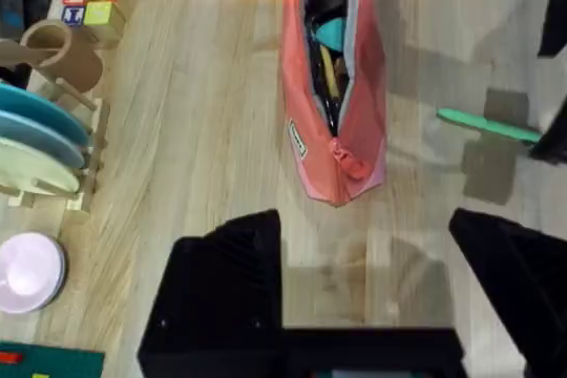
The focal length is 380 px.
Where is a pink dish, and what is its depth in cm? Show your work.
Position in the image: (26, 266)
Opposite edges: (25, 233), (25, 312)
Apparent size = 312 - 233 = 79 px
True size: about 7.8 cm
Depth = focal length * true size / apparent size = 380 * 7.8 / 79 = 37.5 cm
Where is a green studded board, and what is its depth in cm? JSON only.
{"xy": [57, 362], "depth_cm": 36.7}
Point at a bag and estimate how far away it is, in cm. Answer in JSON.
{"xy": [339, 145], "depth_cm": 29.6}
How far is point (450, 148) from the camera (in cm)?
37.9
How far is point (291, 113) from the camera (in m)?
0.34
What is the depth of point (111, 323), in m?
0.37
